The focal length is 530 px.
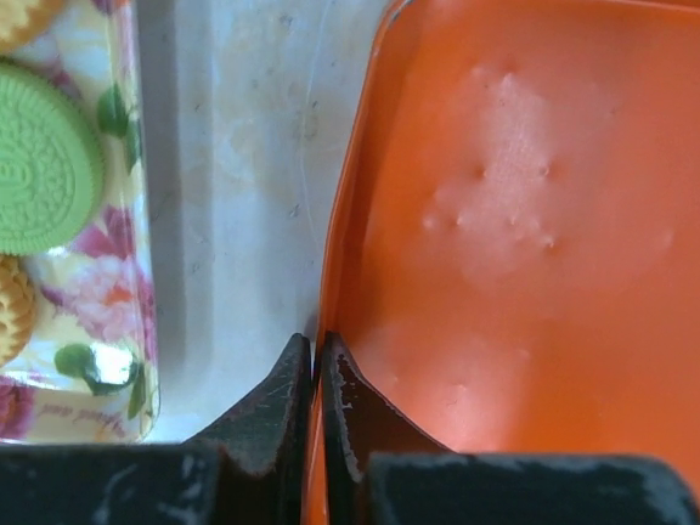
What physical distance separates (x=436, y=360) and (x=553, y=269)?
4.0cm

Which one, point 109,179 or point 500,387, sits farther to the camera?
point 500,387

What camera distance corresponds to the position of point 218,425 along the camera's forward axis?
8.3cm

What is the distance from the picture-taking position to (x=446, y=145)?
0.12 metres

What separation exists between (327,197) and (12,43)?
0.242ft

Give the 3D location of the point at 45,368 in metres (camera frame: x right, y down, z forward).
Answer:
(-0.092, 0.032, 0.154)

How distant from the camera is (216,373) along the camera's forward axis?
15.8 cm

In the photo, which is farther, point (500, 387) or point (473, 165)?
point (500, 387)

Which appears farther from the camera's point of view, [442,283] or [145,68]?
[442,283]

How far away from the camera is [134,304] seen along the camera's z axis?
0.468ft

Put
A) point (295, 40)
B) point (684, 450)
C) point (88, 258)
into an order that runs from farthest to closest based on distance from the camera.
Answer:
point (684, 450) > point (88, 258) > point (295, 40)

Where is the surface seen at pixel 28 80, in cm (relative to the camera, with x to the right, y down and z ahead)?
(-6.8, -3.8, 10.8)

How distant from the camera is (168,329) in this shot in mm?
151

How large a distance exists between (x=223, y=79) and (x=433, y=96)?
4.7cm

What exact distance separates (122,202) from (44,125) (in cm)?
2.3

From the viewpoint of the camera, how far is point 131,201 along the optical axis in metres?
0.12

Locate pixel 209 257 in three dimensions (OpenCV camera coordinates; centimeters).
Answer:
(-3.8, -0.1, 13.9)

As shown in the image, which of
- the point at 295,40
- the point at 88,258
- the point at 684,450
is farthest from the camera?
the point at 684,450

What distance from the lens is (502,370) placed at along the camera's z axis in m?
0.15

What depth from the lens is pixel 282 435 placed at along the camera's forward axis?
79 millimetres

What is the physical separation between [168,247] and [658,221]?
0.12m

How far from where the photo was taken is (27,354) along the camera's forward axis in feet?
0.50

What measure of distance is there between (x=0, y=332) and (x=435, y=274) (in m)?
0.12
